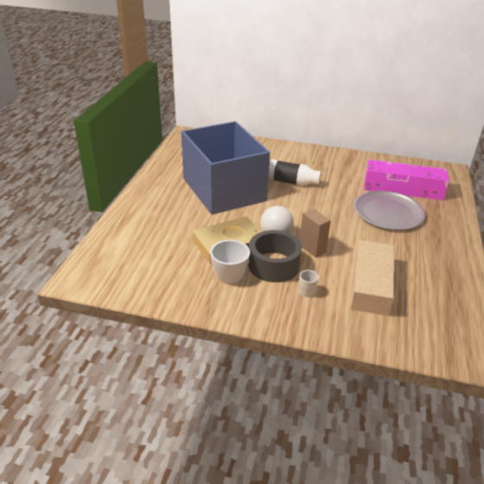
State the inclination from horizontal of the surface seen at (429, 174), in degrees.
2
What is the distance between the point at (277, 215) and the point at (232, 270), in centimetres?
16.6
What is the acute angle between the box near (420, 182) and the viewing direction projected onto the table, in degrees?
79
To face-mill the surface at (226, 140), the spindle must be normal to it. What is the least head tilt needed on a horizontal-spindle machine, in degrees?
0
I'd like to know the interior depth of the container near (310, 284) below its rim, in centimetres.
2.8
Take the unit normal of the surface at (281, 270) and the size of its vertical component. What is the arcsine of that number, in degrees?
0
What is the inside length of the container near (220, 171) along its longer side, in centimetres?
15.8
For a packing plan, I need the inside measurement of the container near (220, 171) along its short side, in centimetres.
12.6
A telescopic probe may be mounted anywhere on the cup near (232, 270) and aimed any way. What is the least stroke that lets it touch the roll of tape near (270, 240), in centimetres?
0.5
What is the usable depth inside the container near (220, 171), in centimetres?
11.8
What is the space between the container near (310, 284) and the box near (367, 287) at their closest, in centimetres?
6.3
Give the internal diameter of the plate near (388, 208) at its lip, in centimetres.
14.2
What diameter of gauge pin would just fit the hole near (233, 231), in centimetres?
4.1
